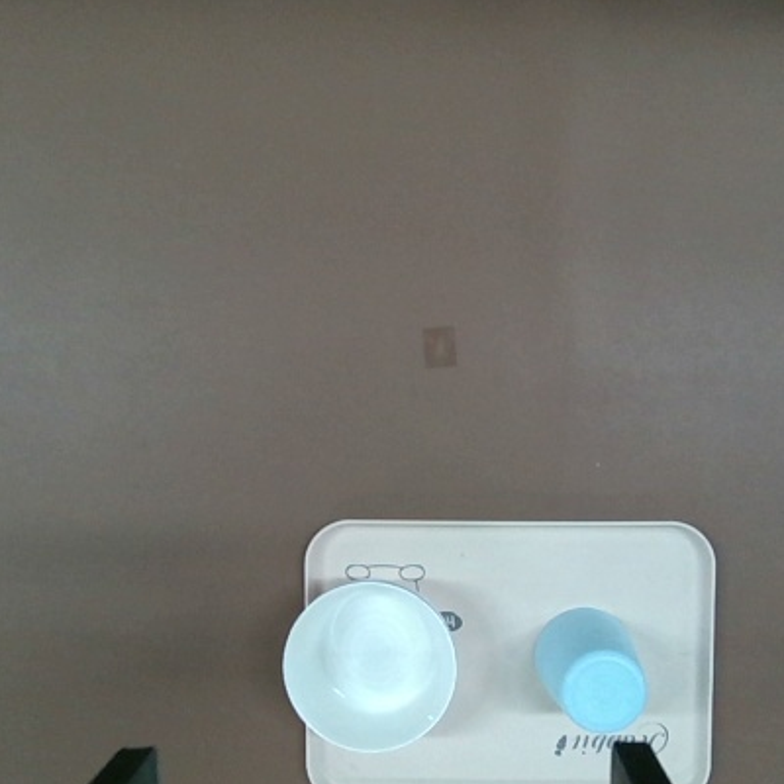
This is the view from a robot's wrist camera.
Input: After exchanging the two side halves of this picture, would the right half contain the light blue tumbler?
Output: No.
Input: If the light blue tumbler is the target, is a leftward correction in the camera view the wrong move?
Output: Yes.
